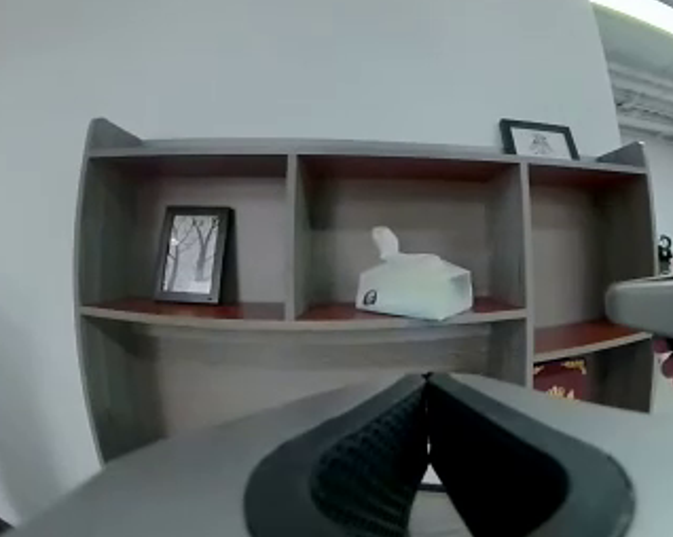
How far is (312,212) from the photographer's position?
51.2 cm

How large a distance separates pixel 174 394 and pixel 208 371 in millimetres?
83

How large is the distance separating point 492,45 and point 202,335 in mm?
748

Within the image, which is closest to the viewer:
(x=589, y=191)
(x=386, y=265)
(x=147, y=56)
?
(x=386, y=265)

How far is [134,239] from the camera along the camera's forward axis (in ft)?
1.734

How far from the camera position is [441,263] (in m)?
0.387

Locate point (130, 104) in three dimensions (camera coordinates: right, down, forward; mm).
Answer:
(-405, -286, 531)

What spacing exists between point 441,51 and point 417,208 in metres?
0.309

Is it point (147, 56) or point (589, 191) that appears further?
point (147, 56)

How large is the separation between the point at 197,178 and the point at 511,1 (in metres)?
0.728

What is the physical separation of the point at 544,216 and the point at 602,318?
0.776 feet

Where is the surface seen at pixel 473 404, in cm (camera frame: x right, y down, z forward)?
(3.6, 4.0, 8.3)

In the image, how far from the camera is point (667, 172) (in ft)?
7.996

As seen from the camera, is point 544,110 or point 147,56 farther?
point 147,56

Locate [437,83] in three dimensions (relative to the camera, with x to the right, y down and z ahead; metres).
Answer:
(0.169, -0.331, 0.487)

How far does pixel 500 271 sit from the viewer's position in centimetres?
45.0

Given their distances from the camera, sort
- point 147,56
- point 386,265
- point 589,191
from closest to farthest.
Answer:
point 386,265, point 589,191, point 147,56

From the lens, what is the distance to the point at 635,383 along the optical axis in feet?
1.315

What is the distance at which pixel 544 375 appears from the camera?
0.452 metres

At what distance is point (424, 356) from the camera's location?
0.514m

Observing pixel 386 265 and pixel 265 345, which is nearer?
pixel 386 265

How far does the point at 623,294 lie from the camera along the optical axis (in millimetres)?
135

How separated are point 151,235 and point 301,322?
32.7 cm
